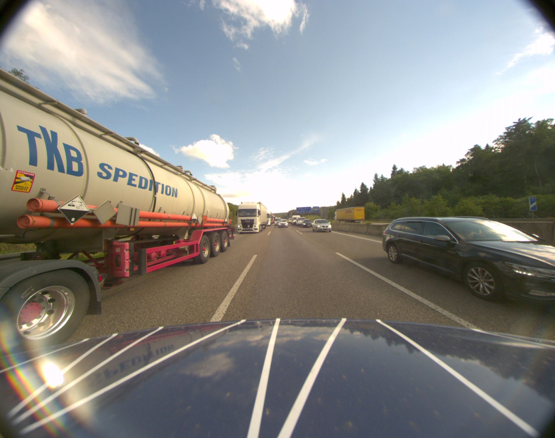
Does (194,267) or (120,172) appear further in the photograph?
(194,267)

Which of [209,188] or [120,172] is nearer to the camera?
[120,172]

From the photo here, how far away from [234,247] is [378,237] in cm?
1063

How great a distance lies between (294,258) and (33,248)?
23.1 feet

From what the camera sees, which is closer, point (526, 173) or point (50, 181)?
point (50, 181)

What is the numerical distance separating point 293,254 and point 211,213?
4132 mm

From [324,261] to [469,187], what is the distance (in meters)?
86.1

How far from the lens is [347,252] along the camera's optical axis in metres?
9.20

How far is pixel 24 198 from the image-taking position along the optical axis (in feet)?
7.81

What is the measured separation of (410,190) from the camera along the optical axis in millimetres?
77459

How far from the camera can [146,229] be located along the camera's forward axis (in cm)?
434

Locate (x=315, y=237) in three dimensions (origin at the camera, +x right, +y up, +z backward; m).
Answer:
(3.18, -1.41, -16.87)

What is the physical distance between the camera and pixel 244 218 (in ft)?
74.7

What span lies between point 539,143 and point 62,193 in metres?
86.3

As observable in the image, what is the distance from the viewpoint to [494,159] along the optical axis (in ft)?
197

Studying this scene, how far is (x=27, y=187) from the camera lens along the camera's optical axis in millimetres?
2373

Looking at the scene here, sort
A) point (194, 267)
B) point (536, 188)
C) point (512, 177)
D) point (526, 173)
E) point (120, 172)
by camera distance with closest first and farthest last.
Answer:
point (120, 172), point (194, 267), point (536, 188), point (512, 177), point (526, 173)

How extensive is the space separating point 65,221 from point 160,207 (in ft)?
8.00

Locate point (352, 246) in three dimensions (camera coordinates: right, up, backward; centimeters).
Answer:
(413, -143, -1086)

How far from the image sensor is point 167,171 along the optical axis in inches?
256

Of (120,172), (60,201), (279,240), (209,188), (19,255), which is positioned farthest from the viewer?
(279,240)

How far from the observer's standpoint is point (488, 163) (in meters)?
65.0

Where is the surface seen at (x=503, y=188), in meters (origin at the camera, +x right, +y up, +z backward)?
(60.97, 8.89, -52.87)
